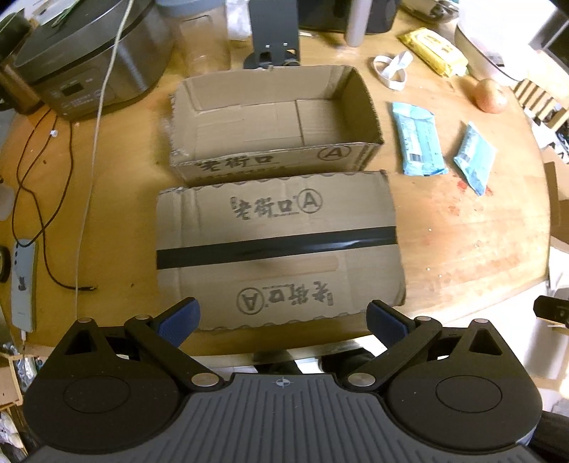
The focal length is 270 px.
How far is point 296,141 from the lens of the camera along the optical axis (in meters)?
0.335

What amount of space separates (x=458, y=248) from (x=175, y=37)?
492 millimetres

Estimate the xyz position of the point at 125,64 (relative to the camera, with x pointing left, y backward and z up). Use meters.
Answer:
(0.207, -0.244, 0.231)

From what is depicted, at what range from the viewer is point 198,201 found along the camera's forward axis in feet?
0.755

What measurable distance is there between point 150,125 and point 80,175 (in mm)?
140

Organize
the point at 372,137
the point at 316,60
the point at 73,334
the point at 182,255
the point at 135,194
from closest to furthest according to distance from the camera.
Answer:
the point at 73,334 → the point at 182,255 → the point at 372,137 → the point at 135,194 → the point at 316,60

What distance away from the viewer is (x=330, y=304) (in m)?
0.219

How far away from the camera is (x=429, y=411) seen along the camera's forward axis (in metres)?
0.043

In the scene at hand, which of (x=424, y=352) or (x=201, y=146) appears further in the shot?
(x=201, y=146)

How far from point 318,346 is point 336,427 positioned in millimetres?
262

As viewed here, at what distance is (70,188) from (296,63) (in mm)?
395

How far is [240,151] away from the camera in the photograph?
12.93 inches

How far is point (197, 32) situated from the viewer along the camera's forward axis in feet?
0.796

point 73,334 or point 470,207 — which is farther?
point 470,207

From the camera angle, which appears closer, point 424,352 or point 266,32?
point 424,352

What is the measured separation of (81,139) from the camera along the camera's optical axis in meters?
0.333

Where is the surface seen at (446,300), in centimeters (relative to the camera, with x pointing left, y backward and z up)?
(-22.5, -30.7, -8.3)

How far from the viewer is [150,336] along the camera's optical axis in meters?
0.079

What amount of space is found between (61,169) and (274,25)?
15.98 inches

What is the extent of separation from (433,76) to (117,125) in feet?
1.908

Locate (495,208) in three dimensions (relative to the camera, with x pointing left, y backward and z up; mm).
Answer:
(-359, -337, 53)

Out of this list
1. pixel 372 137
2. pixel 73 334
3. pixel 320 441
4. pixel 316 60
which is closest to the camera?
pixel 320 441

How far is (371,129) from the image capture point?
0.276 meters
